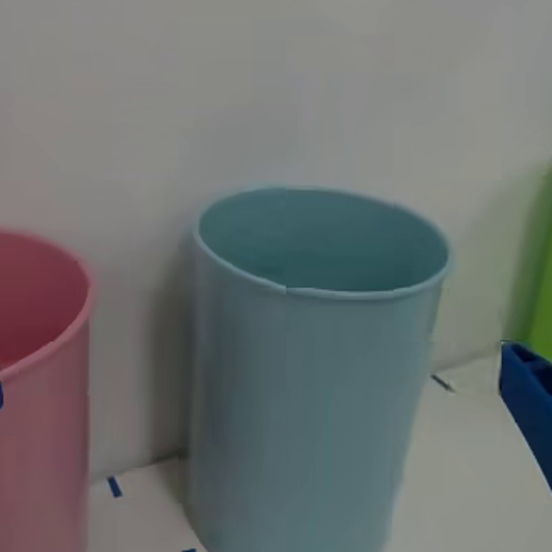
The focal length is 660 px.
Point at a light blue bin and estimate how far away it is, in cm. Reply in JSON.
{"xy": [310, 345], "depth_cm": 36.0}
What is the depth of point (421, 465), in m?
0.545
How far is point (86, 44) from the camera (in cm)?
40.0
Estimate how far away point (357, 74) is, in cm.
50.4
